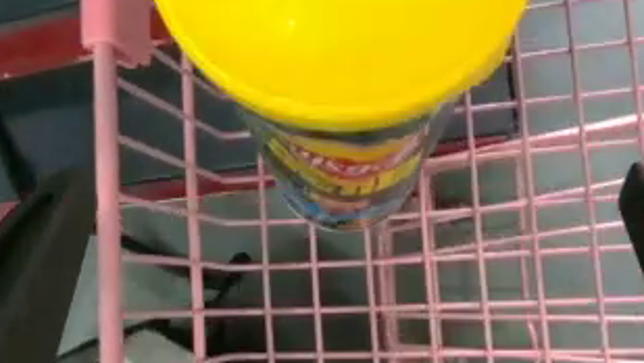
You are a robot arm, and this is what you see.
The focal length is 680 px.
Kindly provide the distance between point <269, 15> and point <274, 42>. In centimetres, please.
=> 0.5
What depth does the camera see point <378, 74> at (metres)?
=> 0.122
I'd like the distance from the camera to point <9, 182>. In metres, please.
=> 0.994
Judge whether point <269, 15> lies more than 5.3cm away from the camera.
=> Yes.
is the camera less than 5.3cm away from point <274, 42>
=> No.
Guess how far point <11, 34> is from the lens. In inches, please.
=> 20.7
